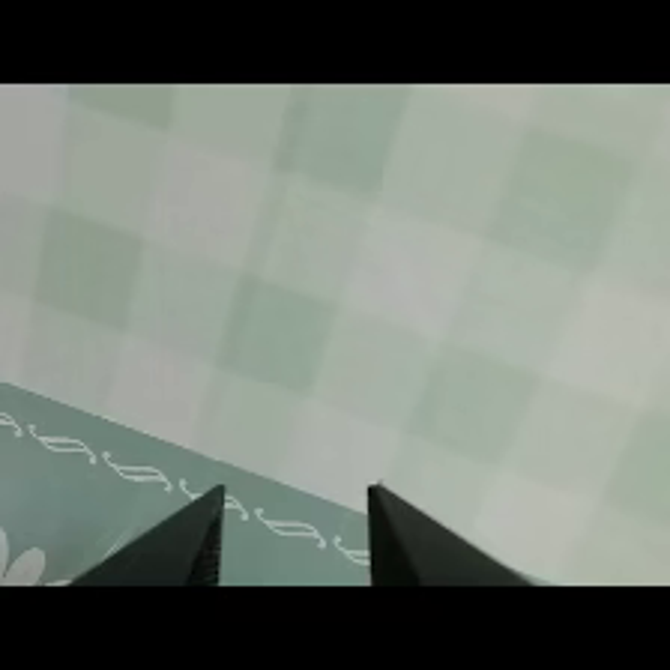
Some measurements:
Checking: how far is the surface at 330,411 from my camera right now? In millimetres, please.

Around 279 millimetres.

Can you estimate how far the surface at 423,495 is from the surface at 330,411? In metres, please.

Somewhere around 0.053 metres.

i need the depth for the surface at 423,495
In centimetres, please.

28.4 centimetres.

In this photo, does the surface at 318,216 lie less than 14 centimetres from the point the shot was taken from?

no

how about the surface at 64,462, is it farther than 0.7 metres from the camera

no

